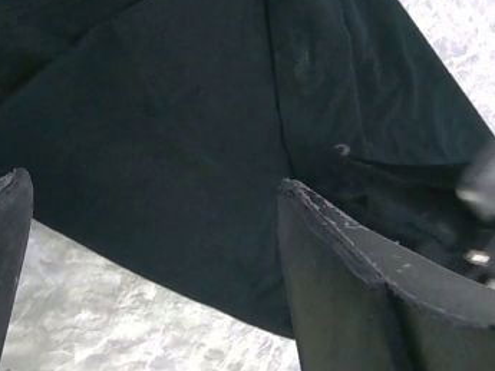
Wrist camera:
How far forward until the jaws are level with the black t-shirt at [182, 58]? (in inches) Roughly 5.1 inches.
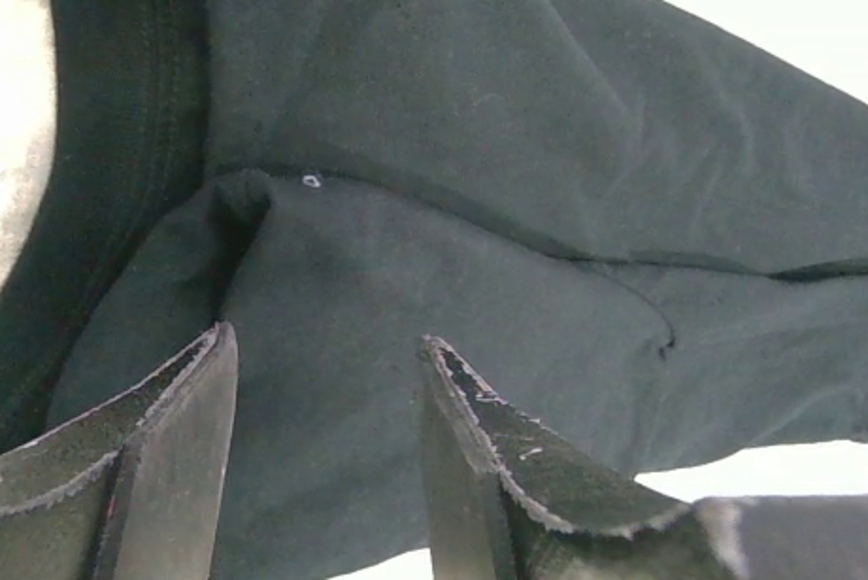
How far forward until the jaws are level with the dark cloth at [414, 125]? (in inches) Roughly 3.4 inches.
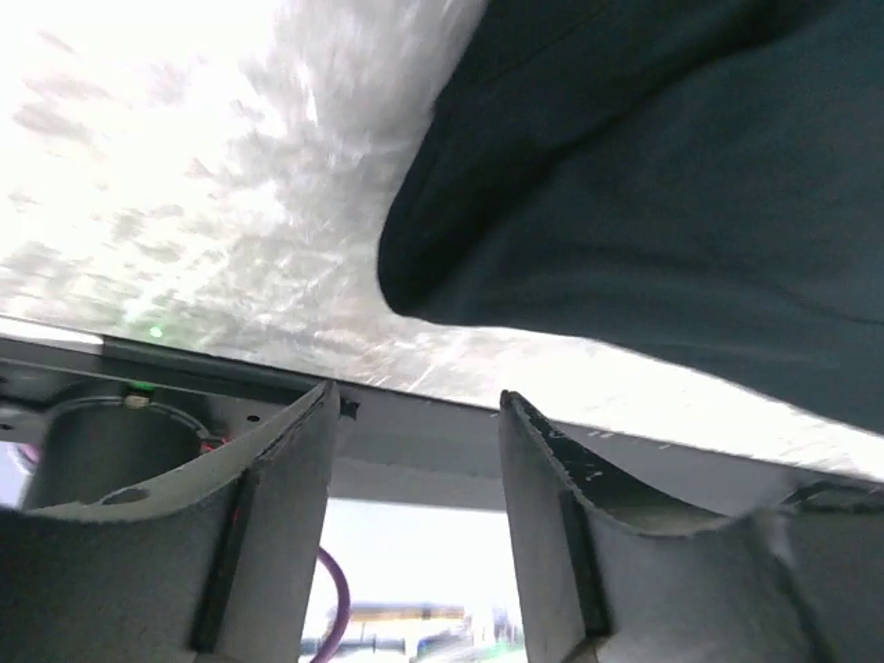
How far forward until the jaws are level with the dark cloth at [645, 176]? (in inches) Roughly 3.1 inches.
